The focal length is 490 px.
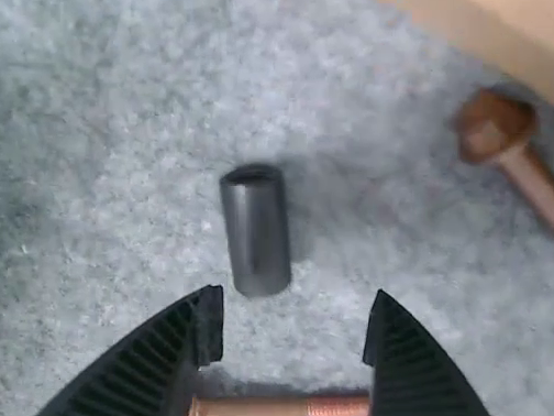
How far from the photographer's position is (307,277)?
15.8cm

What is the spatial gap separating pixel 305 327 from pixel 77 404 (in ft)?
0.302

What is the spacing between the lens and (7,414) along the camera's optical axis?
180 millimetres

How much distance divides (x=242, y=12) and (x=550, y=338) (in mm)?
143

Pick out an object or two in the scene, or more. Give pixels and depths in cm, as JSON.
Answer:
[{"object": "loose bolt", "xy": [534, 183], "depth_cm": 13.6}, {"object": "sleeve", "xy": [256, 231], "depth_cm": 13.3}, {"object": "clamped bolt", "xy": [276, 408], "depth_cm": 16.9}]

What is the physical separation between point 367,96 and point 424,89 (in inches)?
0.60

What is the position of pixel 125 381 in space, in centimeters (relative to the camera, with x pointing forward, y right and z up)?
(9.4, -2.9, -3.3)

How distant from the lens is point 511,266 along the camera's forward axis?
15.8 centimetres

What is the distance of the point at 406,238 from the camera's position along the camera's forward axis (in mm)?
153

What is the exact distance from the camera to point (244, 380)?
0.573 feet

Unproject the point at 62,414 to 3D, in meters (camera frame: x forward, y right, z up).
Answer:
(0.083, -0.036, -0.035)

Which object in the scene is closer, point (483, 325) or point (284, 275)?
point (284, 275)

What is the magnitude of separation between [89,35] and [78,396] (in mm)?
89

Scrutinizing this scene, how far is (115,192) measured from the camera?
0.145 meters

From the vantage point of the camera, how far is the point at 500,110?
4.92 inches

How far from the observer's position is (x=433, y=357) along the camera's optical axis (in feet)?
0.325

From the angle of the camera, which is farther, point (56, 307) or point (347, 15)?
point (56, 307)
